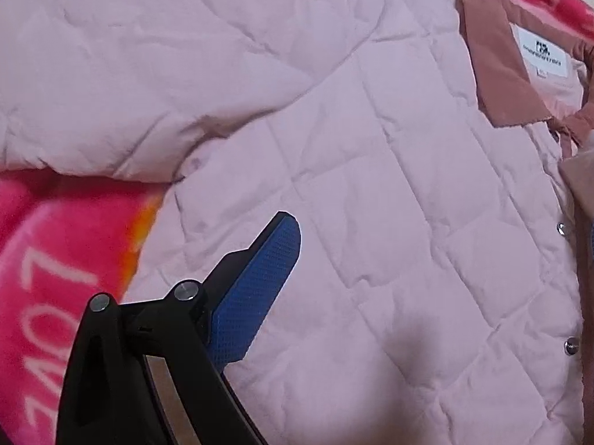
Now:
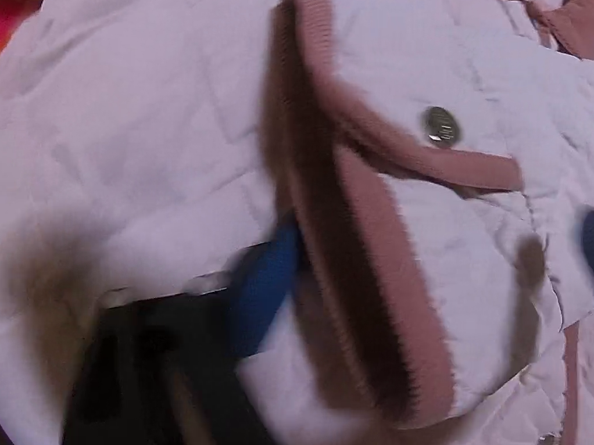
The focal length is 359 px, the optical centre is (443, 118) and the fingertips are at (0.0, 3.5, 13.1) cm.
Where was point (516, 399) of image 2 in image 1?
[544, 431]
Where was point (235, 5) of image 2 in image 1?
[333, 191]
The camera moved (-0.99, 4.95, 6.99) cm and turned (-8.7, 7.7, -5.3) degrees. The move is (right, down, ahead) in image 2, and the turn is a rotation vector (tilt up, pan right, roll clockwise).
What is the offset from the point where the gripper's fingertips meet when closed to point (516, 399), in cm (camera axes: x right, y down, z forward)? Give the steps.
In image 1: (544, 431)
Lens distortion: too large to triangulate
Estimated depth: about 12.6 cm
Right of the camera: about 3.4 cm
Down from the camera: about 13.1 cm
From the fingertips = (right, down, depth) - fingertips = (3.4, 13.1, 12.6) - (0.0, 3.5, 13.1) = (3.4, 9.6, -0.5) cm
If I closed now, would that point be between the fingertips? no
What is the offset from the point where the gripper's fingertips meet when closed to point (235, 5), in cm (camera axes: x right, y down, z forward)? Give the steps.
In image 1: (333, 191)
Lens distortion: too large to triangulate
Estimated depth: about 11.5 cm
Right of the camera: about -7.9 cm
Down from the camera: about -4.3 cm
From the fingertips = (right, down, depth) - fingertips = (-7.9, -4.3, 11.5) - (0.0, 3.5, 13.1) = (-7.9, -7.8, -1.6) cm
If I closed now, would that point be between the fingertips? no
